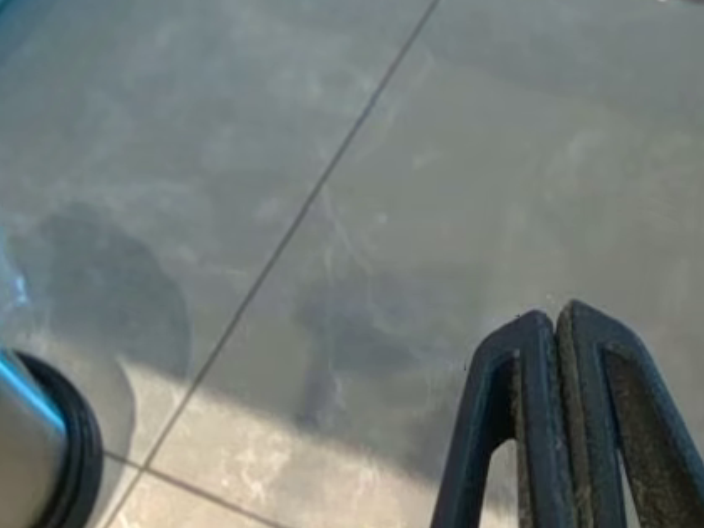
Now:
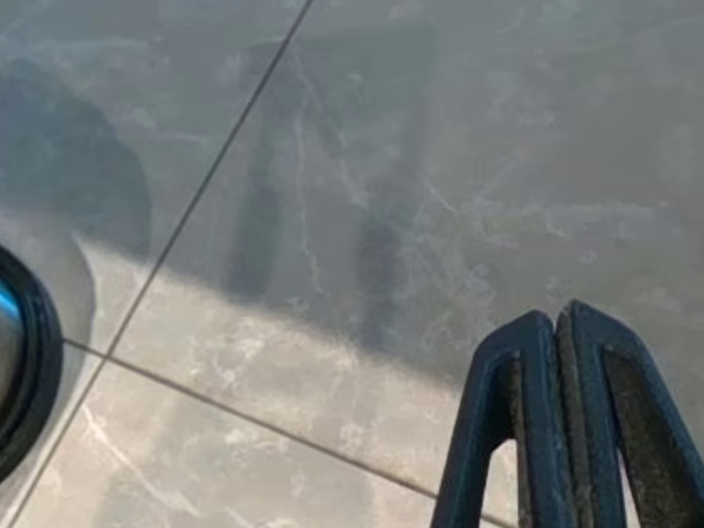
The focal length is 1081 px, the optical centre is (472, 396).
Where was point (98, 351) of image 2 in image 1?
[135, 463]
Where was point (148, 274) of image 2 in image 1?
[185, 393]
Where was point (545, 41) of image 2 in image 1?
[554, 186]
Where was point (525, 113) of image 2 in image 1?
[536, 249]
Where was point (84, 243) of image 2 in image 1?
[127, 365]
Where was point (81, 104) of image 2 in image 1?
[131, 241]
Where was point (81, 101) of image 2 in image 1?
[131, 238]
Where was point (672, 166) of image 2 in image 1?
[672, 296]
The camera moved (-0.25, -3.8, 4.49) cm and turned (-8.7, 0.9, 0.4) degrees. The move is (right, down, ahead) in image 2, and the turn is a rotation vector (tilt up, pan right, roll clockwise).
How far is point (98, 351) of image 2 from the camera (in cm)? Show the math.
In image 1: (135, 463)
Lens distortion: small
Without the rotation = (135, 463) rotated by (8.7, -0.9, -0.4) degrees = (115, 301)
Parallax in y = 301 - 351 = -50 px
Pixels from centre = 301 - 396 = -95 px
Depth = (focal length * move down - pixels from centre * move ahead) / parallax = (1081 * (-3.8) - (-95) * 4.49) / (-50) = (-4107.8 - (-426.55)) / (-50) = -3681.25 / (-50) = 73.6 cm
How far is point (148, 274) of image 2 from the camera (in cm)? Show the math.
In image 1: (185, 393)
Lens distortion: small
Without the rotation = (185, 393) rotated by (8.7, -0.9, -0.4) degrees = (163, 229)
Parallax in y = 229 - 274 = -45 px
Pixels from centre = 229 - 396 = -167 px
Depth = (focal length * move down - pixels from centre * move ahead) / parallax = (1081 * (-3.8) - (-167) * 4.49) / (-45) = (-4107.8 - (-749.83)) / (-45) = -3357.97 / (-45) = 74.6 cm
